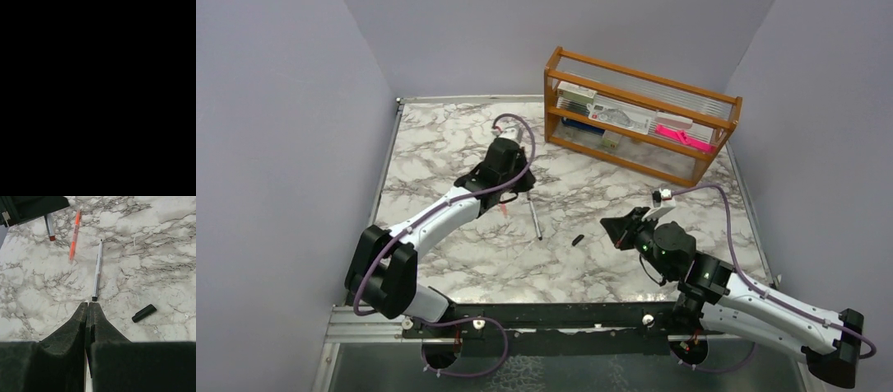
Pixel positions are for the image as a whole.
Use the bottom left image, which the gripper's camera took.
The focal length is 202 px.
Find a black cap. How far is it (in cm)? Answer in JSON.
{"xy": [144, 313], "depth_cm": 31.3}
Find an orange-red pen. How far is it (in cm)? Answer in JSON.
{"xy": [75, 234], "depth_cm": 48.2}
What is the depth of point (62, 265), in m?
0.48
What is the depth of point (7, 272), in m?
0.62
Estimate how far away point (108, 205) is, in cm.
45.7
